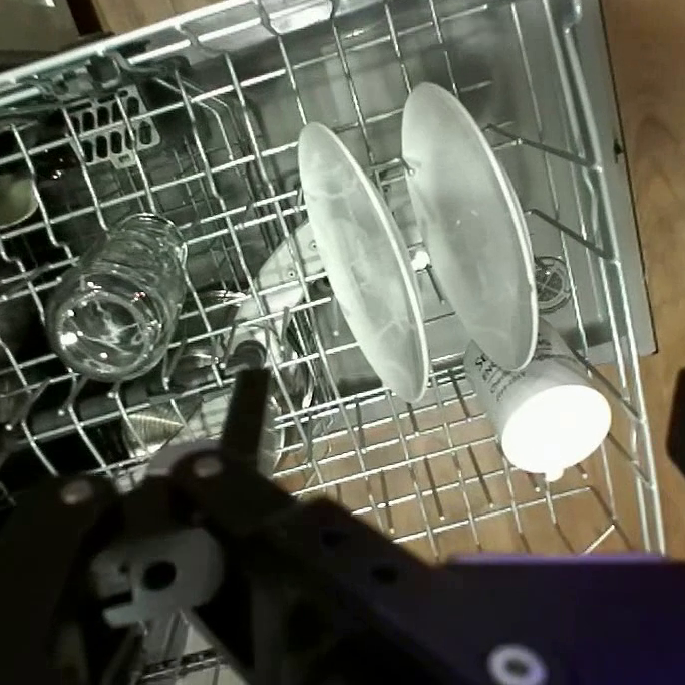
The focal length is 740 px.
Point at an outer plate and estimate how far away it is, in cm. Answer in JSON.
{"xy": [473, 225], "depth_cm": 46.8}
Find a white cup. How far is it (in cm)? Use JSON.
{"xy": [556, 429], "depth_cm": 53.0}
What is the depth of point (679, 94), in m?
1.123
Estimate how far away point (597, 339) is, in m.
0.613
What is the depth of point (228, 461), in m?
0.117
